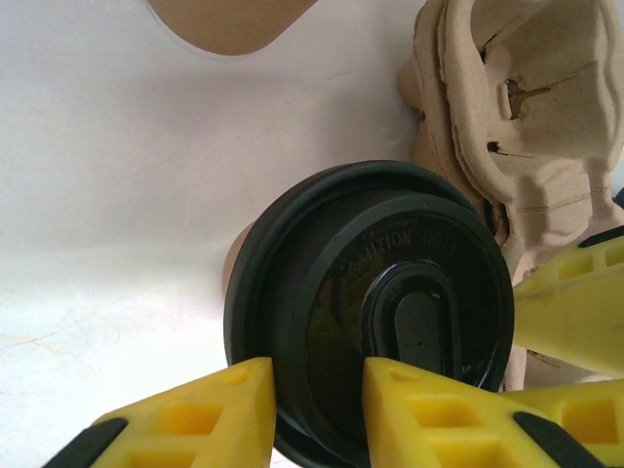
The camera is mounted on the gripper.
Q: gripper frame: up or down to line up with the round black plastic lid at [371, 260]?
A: up
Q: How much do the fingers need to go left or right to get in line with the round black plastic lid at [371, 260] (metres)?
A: 0.013 to the right
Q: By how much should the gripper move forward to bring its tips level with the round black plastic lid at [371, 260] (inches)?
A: 0.5
